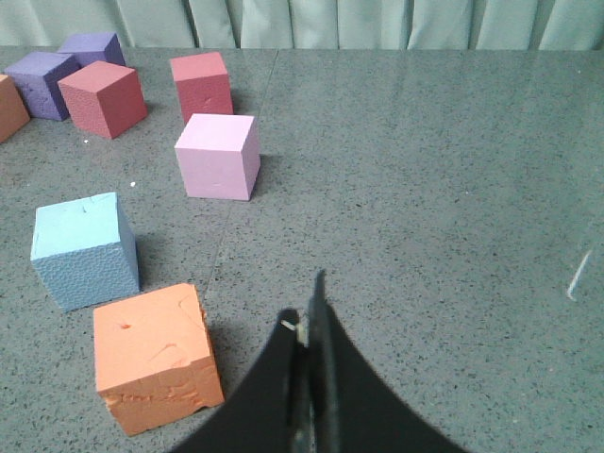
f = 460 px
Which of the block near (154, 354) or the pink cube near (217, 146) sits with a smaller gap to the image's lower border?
The block
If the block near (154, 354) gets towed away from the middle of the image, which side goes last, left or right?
Right
